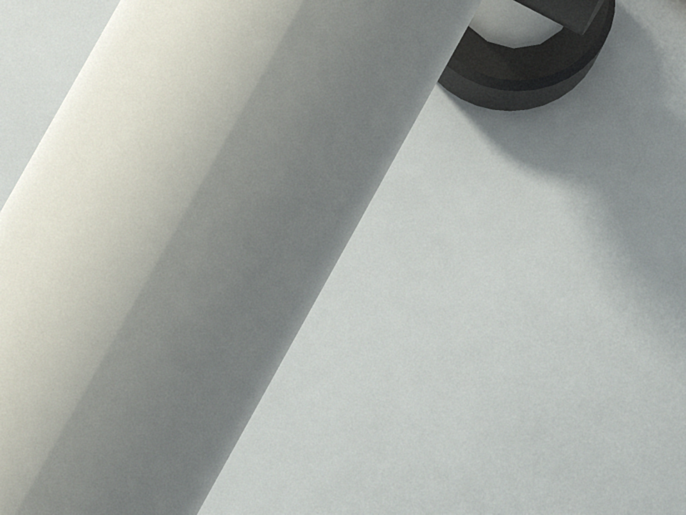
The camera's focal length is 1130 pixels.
- estimated 3D distance, pixel (574, 24) to pixel (53, 271): 0.339 m
- 3D distance between pixel (520, 6) and pixel (242, 174): 0.350 m
- nearer item, pixel (242, 174) vs pixel (574, 246): pixel (242, 174)
- larger camera distance pixel (520, 6) or pixel (53, 271): pixel (520, 6)
- pixel (176, 101) camera range: 0.185 m
- depth reading for pixel (574, 24): 0.475 m
- sensor-to-pixel (543, 88) distance: 0.550 m
- estimated 3D distance, pixel (176, 101) to pixel (574, 246): 0.404 m
